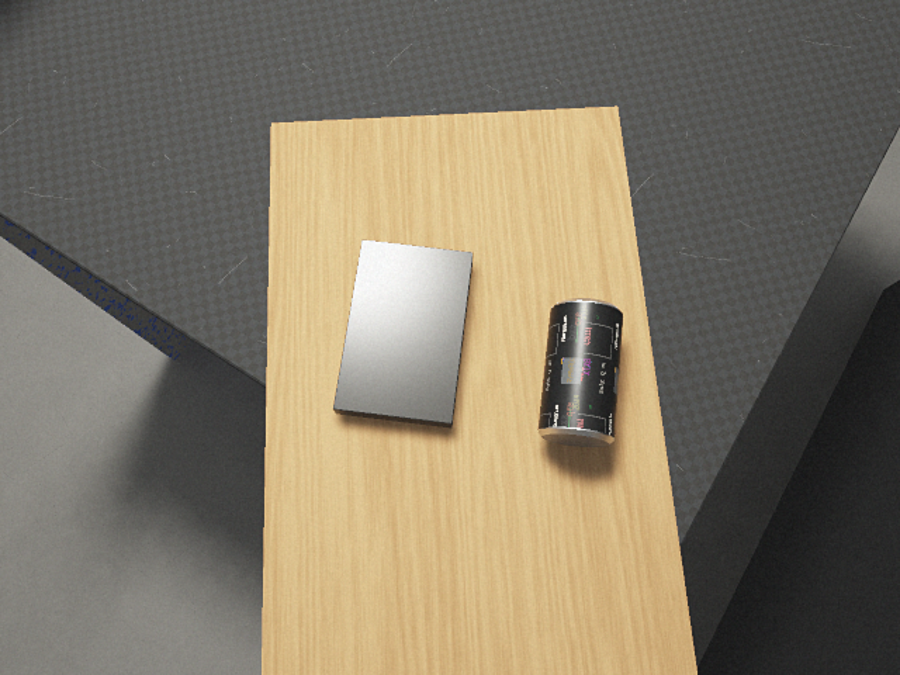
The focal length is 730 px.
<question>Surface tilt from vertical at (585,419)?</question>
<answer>Approximately 86°.</answer>
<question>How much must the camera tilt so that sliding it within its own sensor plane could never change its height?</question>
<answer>Approximately 17°.</answer>
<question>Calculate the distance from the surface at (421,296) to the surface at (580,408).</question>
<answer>Approximately 7 in.</answer>
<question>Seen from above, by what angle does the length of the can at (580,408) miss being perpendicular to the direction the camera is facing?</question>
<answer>Approximately 82°.</answer>
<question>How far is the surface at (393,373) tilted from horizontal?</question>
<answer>Approximately 0°.</answer>
